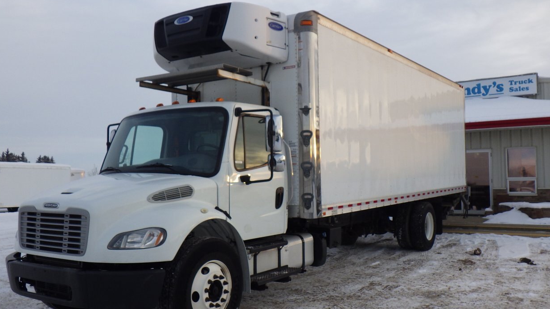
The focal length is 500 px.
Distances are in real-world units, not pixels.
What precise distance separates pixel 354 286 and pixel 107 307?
13.1 ft

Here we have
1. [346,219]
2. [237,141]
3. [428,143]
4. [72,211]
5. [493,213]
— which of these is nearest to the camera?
[72,211]

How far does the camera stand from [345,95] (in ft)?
24.2

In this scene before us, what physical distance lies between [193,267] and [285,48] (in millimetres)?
3285

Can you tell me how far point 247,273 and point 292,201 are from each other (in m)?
1.34

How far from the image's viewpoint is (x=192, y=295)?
4.85 metres

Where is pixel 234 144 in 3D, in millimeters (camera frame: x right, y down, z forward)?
(-465, -120, 5726)

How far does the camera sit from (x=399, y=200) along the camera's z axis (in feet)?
29.5

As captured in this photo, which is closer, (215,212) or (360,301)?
(215,212)

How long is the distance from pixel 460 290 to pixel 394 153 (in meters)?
2.71

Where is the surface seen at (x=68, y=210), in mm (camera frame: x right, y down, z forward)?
(-1951, 534, 4769)

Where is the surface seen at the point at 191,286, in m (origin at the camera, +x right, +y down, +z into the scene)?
(-0.80, 1.27, 4.81)

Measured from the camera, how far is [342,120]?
7.27 metres

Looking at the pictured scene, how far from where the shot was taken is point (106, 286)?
4493 mm

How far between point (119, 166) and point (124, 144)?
33 centimetres

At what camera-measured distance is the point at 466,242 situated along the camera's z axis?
11202mm

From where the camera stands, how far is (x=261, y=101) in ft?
22.3

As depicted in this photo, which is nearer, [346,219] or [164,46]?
[164,46]

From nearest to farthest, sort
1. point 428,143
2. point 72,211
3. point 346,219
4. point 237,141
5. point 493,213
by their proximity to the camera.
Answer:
point 72,211
point 237,141
point 346,219
point 428,143
point 493,213

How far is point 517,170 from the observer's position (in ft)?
55.1

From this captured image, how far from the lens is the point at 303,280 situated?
25.7 ft

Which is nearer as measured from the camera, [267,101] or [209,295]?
[209,295]

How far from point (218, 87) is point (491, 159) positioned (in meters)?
13.0
